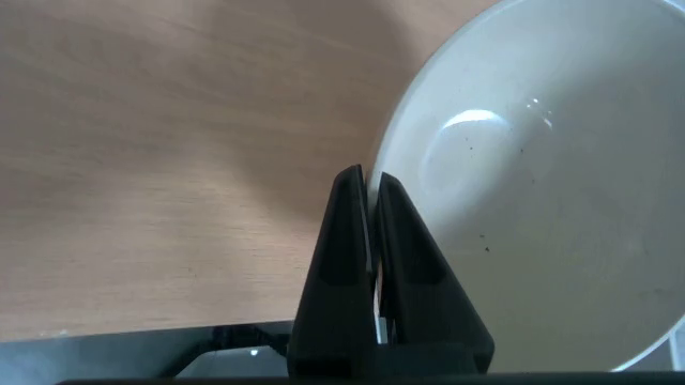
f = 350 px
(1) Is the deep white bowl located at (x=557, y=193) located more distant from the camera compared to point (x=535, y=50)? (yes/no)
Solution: yes
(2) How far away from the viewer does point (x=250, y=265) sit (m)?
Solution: about 0.169 meters
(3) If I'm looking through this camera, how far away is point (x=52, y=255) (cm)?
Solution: about 13.1 centimeters
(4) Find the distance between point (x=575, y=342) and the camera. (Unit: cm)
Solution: about 14.6 centimeters
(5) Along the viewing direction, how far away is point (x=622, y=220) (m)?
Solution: about 0.156 meters
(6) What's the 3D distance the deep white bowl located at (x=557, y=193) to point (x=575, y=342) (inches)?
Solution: about 2.6 inches
